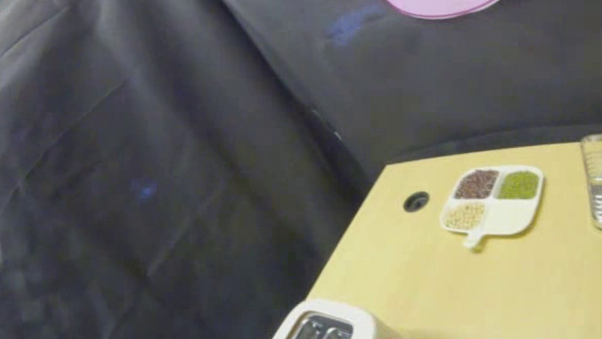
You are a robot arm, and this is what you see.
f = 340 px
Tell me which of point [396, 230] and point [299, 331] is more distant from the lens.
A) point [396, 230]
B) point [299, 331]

A)

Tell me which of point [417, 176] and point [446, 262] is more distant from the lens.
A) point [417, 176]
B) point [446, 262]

A)

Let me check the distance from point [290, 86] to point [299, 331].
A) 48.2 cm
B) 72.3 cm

B)

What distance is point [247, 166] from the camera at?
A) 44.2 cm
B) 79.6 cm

B)

